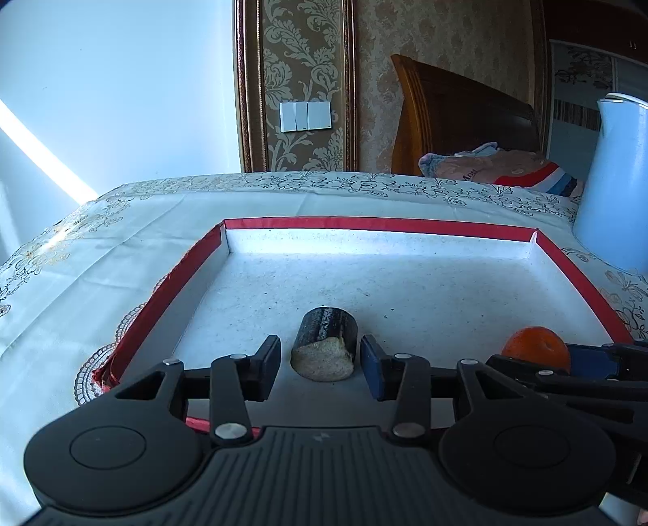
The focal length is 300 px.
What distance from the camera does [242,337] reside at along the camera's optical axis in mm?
192

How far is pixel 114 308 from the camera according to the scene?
0.704ft

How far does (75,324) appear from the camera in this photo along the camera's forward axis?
0.634 ft

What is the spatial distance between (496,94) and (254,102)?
5.020 feet

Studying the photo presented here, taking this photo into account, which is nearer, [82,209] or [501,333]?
[501,333]

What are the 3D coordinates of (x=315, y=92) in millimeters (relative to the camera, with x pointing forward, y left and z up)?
(813, 13, 540)

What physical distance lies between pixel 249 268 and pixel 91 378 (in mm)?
161

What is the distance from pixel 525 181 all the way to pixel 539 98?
1783mm

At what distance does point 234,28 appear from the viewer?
0.587 metres

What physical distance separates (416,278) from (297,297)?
9.8 cm

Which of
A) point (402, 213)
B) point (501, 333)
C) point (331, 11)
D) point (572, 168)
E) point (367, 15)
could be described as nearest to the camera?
point (501, 333)

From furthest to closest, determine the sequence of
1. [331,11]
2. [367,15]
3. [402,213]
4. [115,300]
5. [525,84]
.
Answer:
1. [525,84]
2. [367,15]
3. [331,11]
4. [402,213]
5. [115,300]

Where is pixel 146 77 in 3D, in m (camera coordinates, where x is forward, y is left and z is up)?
(0.577, 0.454, 0.502)

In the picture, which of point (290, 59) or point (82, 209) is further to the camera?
point (290, 59)

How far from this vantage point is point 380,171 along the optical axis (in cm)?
116.9

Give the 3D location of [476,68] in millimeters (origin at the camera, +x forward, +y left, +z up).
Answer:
(1274, -887, 1141)

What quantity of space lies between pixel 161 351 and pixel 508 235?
311 mm

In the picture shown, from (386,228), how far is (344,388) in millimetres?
157

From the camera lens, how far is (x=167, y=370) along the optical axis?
8.7cm

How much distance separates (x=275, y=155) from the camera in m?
0.836

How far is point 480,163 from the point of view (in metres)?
1.007

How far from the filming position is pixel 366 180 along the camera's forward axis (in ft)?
1.652
